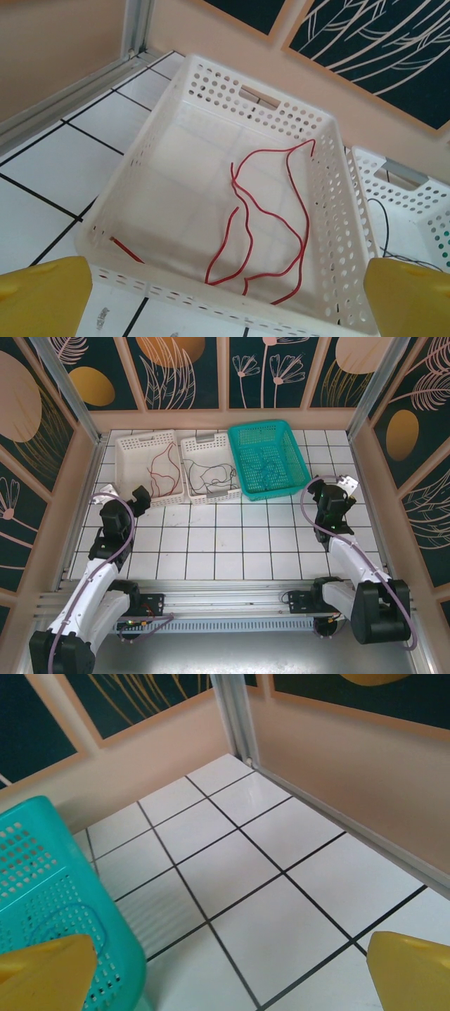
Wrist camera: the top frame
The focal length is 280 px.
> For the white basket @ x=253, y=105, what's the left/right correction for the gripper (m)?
Right 0.044 meters.
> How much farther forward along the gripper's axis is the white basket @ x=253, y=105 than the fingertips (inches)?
14.9 inches.
